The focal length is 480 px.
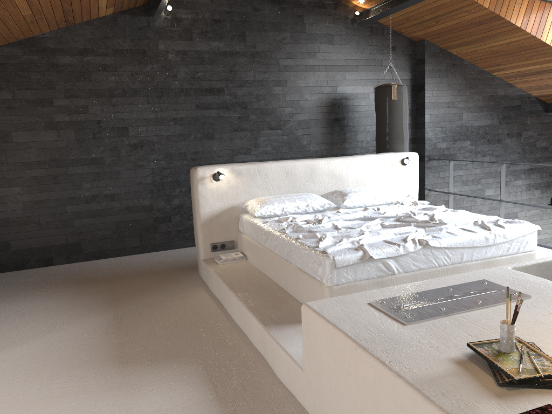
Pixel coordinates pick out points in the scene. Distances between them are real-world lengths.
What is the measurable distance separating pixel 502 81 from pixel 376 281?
5.76m

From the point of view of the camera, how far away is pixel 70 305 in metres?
4.20

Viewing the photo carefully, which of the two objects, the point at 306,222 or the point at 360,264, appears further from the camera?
the point at 306,222

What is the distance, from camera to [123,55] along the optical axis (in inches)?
219

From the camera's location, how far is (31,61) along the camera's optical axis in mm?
5214

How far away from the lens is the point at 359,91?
681 centimetres

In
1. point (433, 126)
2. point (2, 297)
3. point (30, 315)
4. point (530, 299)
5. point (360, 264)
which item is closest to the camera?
point (530, 299)

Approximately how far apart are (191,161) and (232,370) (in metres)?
3.57

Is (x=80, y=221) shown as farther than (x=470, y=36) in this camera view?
No

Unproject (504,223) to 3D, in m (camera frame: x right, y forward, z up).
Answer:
(1.77, 3.70, -0.14)

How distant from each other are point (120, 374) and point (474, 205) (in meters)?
6.30

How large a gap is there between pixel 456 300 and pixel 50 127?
478 centimetres

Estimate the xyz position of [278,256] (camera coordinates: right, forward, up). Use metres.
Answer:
(0.02, 3.80, -0.40)

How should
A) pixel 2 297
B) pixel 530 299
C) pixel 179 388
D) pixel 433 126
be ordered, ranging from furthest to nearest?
pixel 433 126 → pixel 2 297 → pixel 179 388 → pixel 530 299

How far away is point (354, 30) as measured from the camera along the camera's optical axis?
6.66m

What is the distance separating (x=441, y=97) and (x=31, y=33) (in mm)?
5456

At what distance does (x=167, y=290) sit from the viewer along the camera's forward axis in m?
4.46

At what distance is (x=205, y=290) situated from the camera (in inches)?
174

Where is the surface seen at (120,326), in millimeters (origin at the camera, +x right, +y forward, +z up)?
(-1191, 3660, -926)

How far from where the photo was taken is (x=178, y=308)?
4.00 meters

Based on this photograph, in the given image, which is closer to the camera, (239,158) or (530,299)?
(530,299)

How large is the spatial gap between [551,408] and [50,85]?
5486 millimetres

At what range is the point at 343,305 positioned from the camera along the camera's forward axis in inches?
90.5
